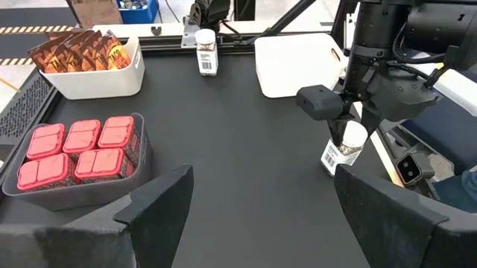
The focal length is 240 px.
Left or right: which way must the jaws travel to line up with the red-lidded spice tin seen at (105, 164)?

Left

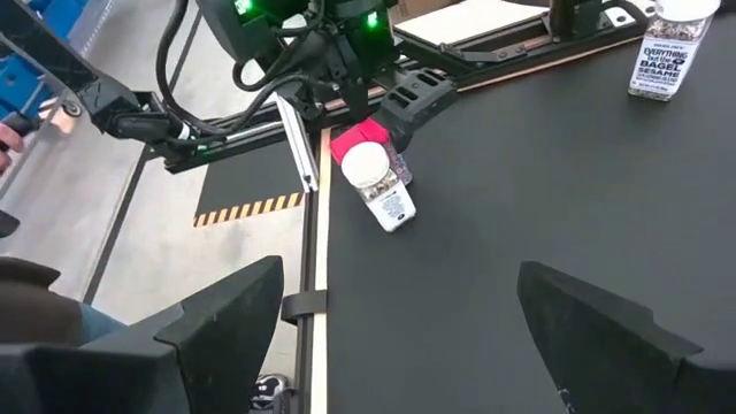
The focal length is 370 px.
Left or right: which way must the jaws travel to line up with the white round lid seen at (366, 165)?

Left

